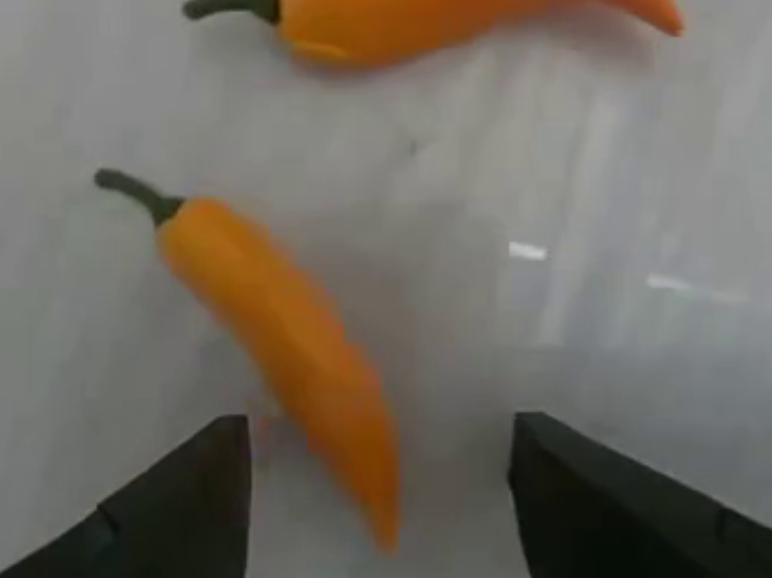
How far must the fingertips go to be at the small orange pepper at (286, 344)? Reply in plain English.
Measured at the fingertips, my distance to the small orange pepper at (286, 344) is 2 cm.
